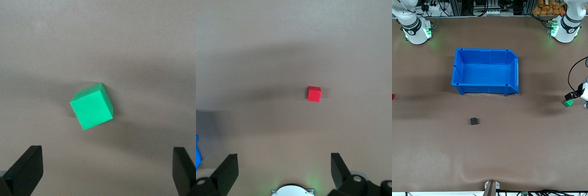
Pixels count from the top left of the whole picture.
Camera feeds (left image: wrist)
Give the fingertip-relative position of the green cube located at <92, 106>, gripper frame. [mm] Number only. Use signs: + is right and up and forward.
-19, 28, 57
